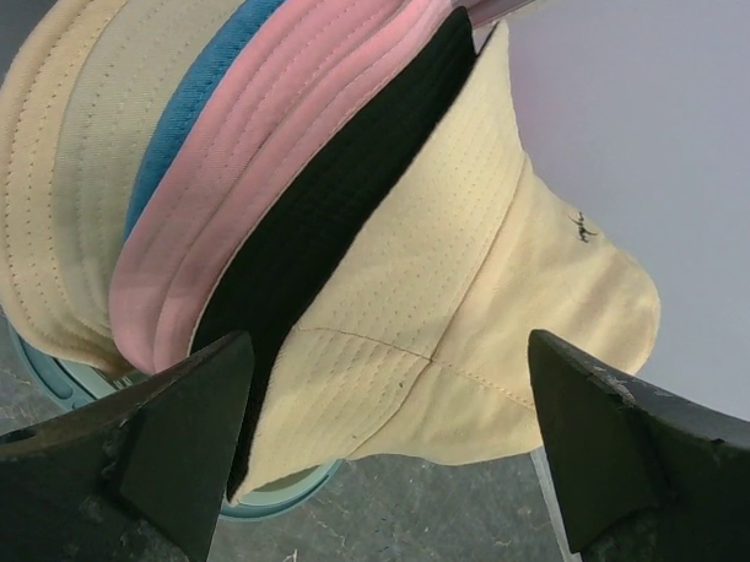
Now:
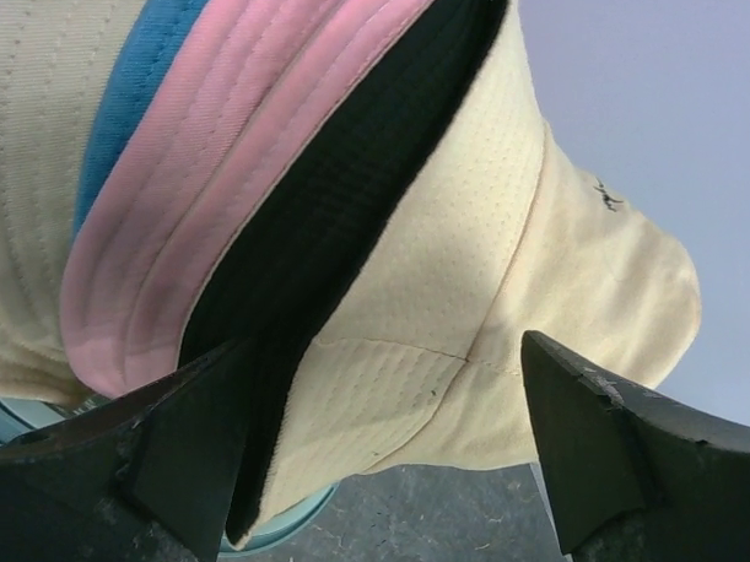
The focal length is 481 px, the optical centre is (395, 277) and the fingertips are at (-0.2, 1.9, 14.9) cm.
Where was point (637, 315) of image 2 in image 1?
[592, 335]
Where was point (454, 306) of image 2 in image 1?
[419, 312]
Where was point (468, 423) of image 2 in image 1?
[432, 416]
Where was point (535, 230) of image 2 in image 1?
[500, 253]
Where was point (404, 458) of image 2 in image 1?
[380, 445]
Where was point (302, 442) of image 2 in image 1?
[287, 415]
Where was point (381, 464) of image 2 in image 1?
[361, 449]
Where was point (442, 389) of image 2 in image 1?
[409, 383]
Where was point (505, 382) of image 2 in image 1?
[465, 382]
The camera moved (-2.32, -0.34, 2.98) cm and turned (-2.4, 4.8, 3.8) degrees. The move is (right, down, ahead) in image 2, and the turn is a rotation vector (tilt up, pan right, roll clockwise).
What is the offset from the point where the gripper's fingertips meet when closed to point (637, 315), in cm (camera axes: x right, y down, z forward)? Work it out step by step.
Match in image 1: (592, 335)
Lens distortion: small
With the camera's turn undone = (592, 335) rotated by (2.4, -4.8, -3.8) degrees = (548, 302)
Disparity in x = 548 - 637 = -89 px
Pixels from centre = 548 - 395 = 153 px
Depth = (focal length × move right - pixels from centre × move ahead) / disparity = (481 × (-2.32) - 153 × 2.98) / (-89) = (-1115.92 - 455.94) / (-89) = -1571.86 / (-89) = 17.7 cm
Right of the camera = (x - centre x) × depth / focal length = (637 - 395) × 17.7 / 481 = 8.9 cm
Down from the camera = (y - centre y) × depth / focal length = (315 - 277) × 17.7 / 481 = 1.4 cm
Offset = (right, down, depth) - fingertips = (8.9, 1.4, 17.7) - (-0.2, 1.9, 14.9) = (9.1, -0.5, 2.8) cm
If I closed now, would that point be between the fingertips? no
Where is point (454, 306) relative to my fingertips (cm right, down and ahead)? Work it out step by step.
Match in image 1: (419, 312)
Lens distortion: small
With the camera's turn undone = (419, 312) rotated by (2.4, -4.8, -3.8) degrees = (380, 291)
Disparity in x = 380 - 454 = -74 px
Pixels from centre = 380 - 395 = -15 px
Depth = (focal length × move right - pixels from centre × move ahead) / disparity = (481 × (-2.32) - (-15) × 2.98) / (-74) = (-1115.92 - (-44.7)) / (-74) = -1071.22 / (-74) = 14.5 cm
Right of the camera = (x - centre x) × depth / focal length = (454 - 395) × 14.5 / 481 = 1.8 cm
Down from the camera = (y - centre y) × depth / focal length = (306 - 277) × 14.5 / 481 = 0.9 cm
Offset = (right, down, depth) - fingertips = (1.8, 0.9, 14.5) - (-0.2, 1.9, 14.9) = (2.0, -1.0, -0.4) cm
If I closed now, would that point be between the fingertips? maybe
